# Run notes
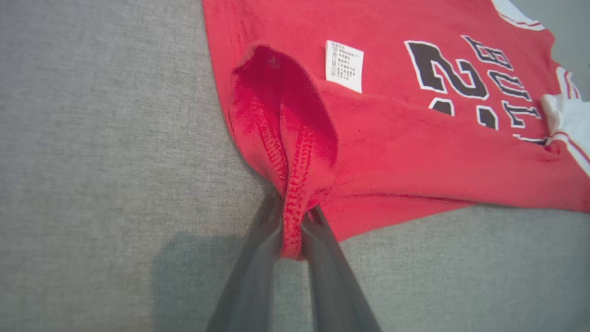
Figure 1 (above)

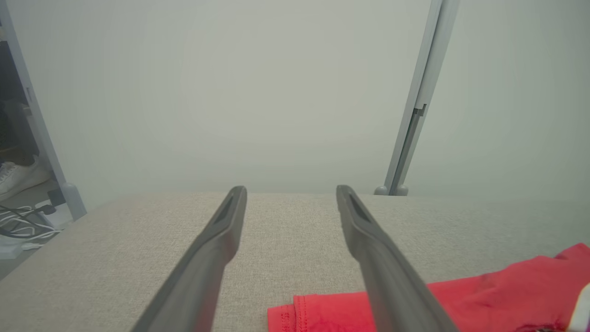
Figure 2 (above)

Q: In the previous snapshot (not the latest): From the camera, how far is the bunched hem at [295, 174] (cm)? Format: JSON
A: {"value_cm": 9.6}
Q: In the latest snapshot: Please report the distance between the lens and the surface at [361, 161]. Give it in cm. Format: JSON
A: {"value_cm": 69.6}
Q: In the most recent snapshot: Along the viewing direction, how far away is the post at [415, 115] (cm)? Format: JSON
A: {"value_cm": 66.1}
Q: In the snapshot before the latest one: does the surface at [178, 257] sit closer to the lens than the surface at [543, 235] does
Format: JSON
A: {"value": true}
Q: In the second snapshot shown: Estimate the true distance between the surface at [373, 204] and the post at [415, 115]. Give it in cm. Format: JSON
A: {"value_cm": 40.9}
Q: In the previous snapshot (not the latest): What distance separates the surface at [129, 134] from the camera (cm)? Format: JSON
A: {"value_cm": 9.8}
